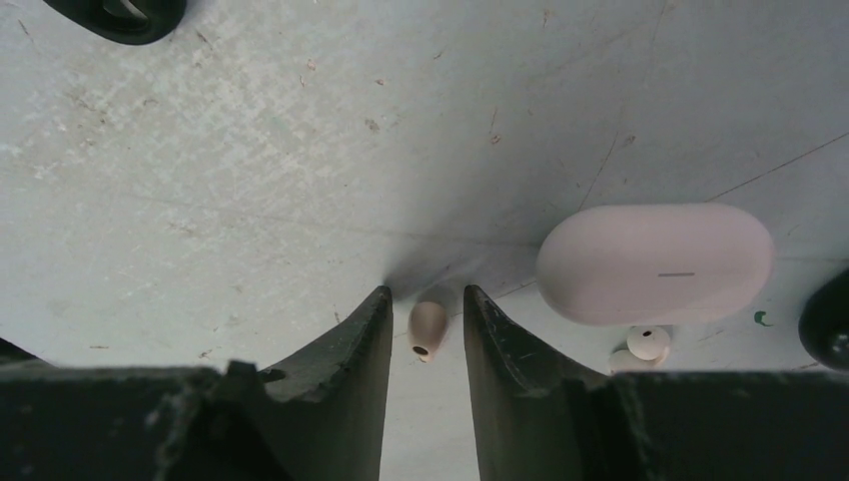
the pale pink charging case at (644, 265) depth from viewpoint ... 11.5 centimeters
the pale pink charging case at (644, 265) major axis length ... 6.4 centimeters
